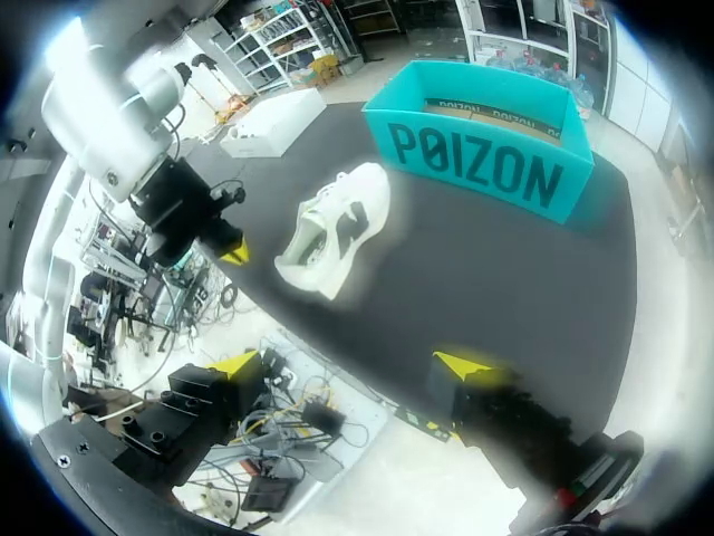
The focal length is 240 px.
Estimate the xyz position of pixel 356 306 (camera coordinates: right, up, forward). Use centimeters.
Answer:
(1.2, -6.0, 39.5)

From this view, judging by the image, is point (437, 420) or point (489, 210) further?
point (489, 210)

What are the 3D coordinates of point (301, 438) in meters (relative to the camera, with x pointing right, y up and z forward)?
(-0.224, -0.793, 0.895)

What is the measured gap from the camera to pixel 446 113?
48.4 centimetres

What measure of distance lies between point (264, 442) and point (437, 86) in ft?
4.864

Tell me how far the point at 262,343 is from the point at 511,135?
135.7 centimetres

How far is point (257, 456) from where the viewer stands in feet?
2.385

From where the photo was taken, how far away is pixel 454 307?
0.331 m

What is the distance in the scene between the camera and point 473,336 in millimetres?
303

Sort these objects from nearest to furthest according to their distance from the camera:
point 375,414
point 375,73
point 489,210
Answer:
point 489,210, point 375,414, point 375,73

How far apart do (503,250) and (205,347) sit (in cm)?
197.8

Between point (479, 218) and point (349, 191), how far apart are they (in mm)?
233

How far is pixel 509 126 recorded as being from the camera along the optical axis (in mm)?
399

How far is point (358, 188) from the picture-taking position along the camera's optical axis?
384 mm

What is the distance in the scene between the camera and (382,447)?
882 mm

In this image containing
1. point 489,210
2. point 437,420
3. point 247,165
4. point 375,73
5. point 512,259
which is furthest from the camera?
point 375,73

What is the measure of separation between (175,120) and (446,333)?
5.295 meters

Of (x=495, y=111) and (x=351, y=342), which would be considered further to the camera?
(x=495, y=111)

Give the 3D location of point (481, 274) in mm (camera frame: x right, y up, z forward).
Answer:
(210, -6, 332)

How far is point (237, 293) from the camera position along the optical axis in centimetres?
162.1

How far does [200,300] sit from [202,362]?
1.739ft

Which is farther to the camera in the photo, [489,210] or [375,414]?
[375,414]

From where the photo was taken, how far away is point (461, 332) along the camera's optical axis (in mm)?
314
